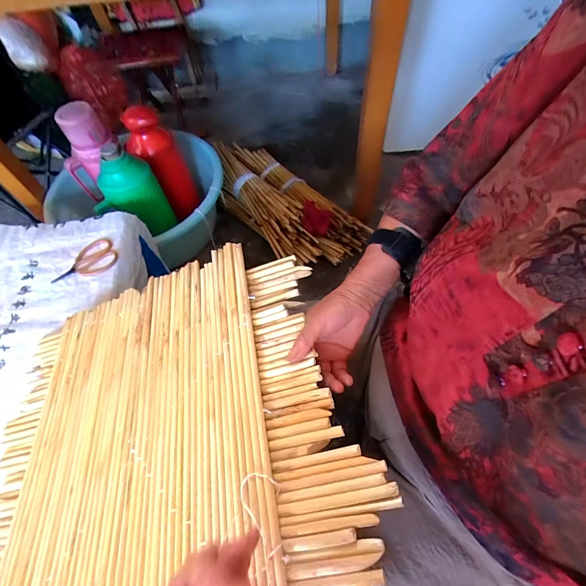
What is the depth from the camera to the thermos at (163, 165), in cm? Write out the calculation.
Edges: (126, 108), (197, 207)
Real span parallel to the image plane ~ 35.1 cm
Apparent span = sqrt((197 - 126)**2 + (207 - 108)**2) = 122 px
Focal length ~ 320 px
Depth = focal length * real span / apparent span = 320 * 35.1 / 122 = 92.1 cm
